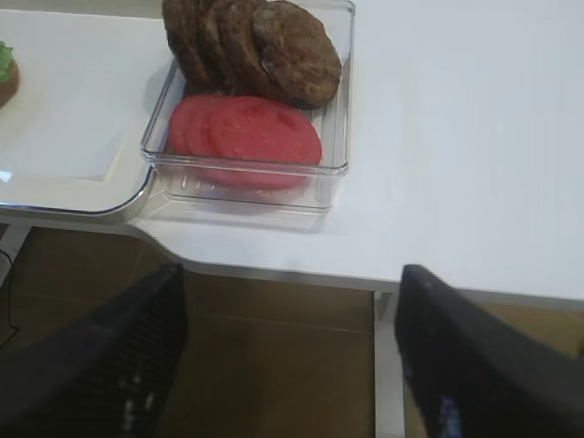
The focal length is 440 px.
You're trying to reach the patty box @ <246, 196>. Move left or right? Tell me briefly. The answer is left.
What's the approach distance from the fingertips to the patty box @ <246, 196>? Tell me briefly. Roughly 192 millimeters ahead of the tips.
